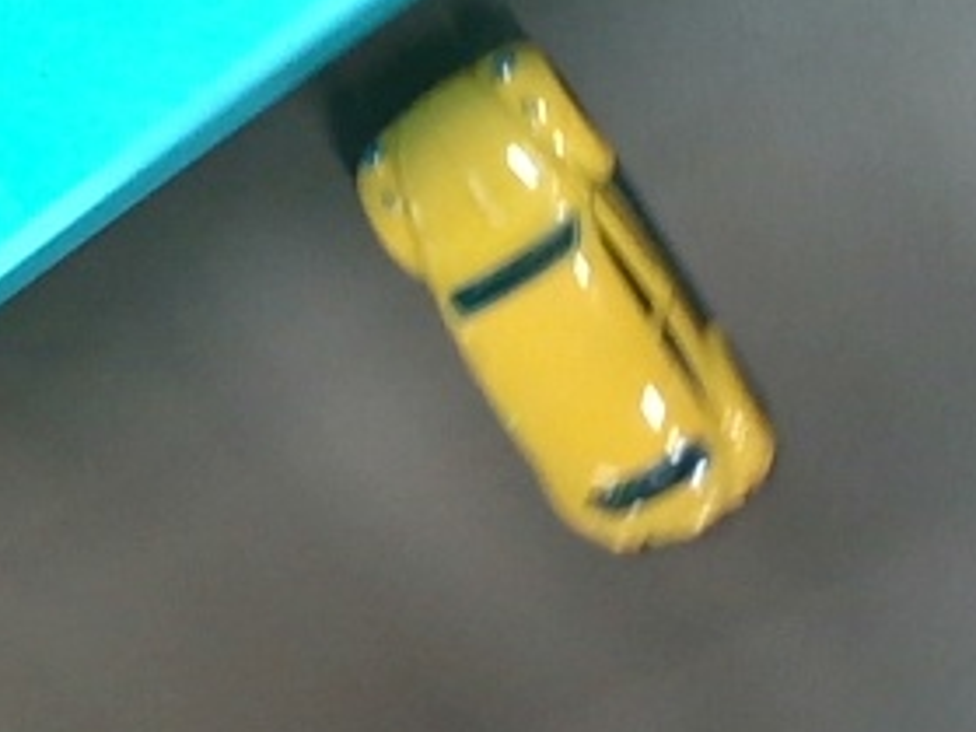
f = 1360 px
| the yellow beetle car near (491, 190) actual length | 10.4 centimetres. |
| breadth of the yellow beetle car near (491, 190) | 4.7 centimetres. |
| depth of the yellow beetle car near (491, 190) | 26.3 centimetres. |
